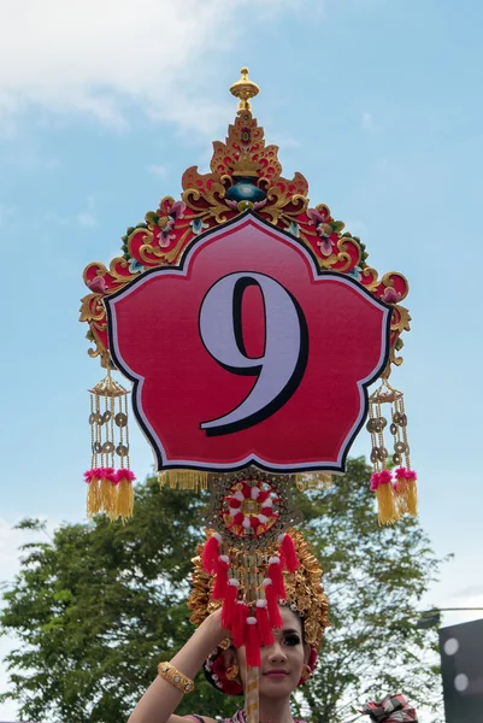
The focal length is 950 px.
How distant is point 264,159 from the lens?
5.09 metres

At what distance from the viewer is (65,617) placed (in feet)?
54.2

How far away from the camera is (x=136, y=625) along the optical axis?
636 inches

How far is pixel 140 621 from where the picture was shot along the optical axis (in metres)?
16.1

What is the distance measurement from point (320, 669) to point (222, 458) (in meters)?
12.4

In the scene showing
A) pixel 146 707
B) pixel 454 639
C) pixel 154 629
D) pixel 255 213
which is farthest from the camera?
pixel 154 629

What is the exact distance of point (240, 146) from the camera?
16.7ft

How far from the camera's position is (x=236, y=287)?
15.5 feet

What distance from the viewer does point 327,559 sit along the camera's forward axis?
53.1ft

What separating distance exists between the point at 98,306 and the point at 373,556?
43.6 ft

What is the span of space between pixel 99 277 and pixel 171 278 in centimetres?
36

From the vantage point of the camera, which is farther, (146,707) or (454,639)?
(454,639)

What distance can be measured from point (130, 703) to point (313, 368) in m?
12.3

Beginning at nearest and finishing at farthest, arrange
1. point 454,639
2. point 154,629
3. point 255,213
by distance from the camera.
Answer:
1. point 255,213
2. point 454,639
3. point 154,629

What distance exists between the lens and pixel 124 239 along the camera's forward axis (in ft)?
16.0

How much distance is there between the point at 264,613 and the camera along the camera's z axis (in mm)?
4320

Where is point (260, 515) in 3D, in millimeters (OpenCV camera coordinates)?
(90, 715, 4441)

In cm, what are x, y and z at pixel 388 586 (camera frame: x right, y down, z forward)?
(258, 394, 1673)

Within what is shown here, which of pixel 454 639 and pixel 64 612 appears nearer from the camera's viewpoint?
pixel 454 639

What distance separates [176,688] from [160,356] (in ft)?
4.97

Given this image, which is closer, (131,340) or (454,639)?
(131,340)

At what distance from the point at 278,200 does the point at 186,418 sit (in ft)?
4.28

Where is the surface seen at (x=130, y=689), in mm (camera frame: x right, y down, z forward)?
(-1771, 5244, 15250)
